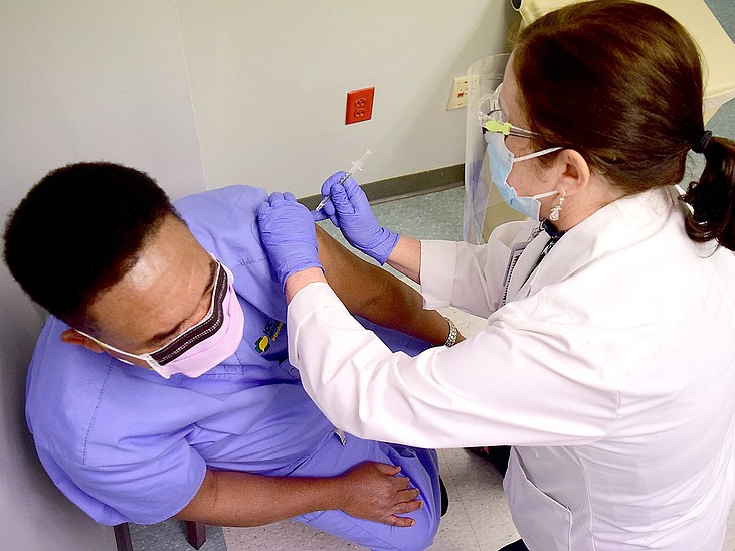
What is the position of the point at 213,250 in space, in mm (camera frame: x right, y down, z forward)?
(-249, -40, 1155)

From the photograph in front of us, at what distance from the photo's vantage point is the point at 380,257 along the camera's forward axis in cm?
149

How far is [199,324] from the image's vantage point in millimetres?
1037

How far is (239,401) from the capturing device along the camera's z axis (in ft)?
4.07

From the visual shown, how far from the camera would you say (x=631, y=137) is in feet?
3.09

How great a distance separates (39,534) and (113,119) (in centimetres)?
72

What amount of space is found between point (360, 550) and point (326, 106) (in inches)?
45.3

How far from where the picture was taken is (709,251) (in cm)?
107

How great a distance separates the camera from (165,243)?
956 millimetres

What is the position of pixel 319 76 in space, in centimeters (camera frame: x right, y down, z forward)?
(-12, -51, 183)

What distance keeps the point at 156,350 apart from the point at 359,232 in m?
0.53

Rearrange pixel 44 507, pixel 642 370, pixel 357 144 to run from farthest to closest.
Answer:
pixel 357 144
pixel 44 507
pixel 642 370

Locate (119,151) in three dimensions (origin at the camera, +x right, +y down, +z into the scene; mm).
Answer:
(-475, -238, 1368)

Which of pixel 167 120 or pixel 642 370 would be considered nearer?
pixel 642 370

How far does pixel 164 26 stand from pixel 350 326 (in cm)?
59

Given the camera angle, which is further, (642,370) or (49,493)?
(49,493)

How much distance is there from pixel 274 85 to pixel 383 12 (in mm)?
325

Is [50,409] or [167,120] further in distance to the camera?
[167,120]

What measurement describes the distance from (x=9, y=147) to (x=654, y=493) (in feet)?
4.10

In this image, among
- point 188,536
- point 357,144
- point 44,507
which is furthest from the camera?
point 357,144

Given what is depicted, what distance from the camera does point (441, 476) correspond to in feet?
6.16

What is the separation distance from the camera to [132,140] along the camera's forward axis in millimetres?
1360

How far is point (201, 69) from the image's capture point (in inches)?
66.4
